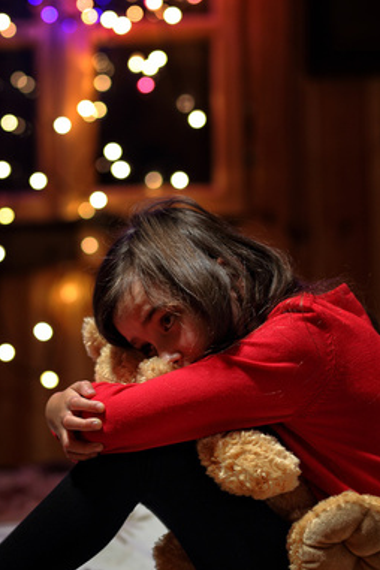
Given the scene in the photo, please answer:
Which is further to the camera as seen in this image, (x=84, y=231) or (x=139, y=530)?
(x=84, y=231)

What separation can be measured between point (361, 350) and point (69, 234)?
1.39m

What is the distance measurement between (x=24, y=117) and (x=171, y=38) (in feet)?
1.42

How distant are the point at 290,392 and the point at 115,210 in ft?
4.61

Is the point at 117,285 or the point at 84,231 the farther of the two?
the point at 84,231

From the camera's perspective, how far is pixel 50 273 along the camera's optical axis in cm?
230

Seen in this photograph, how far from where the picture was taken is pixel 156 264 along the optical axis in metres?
1.05

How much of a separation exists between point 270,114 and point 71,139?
0.52 m

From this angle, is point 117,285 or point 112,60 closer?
point 117,285

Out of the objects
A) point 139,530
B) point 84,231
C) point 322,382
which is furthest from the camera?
point 84,231

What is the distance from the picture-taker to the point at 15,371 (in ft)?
7.57

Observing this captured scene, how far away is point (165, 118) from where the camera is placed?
92.6 inches

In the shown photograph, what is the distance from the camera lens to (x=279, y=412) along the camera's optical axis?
98cm

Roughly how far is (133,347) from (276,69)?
1403mm

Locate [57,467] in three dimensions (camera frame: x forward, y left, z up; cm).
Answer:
(206, 30, -42)

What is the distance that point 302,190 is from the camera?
2373 mm

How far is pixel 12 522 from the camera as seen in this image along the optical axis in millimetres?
1708

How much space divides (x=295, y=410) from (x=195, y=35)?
1.58m

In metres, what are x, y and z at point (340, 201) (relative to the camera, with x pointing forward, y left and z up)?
(2.38, -0.39, 0.22)

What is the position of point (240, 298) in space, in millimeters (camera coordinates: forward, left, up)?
(1069, -59, -16)

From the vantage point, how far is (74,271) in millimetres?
2294

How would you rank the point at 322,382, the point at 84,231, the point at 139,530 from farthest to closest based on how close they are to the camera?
the point at 84,231
the point at 139,530
the point at 322,382

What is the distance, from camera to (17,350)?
7.56ft
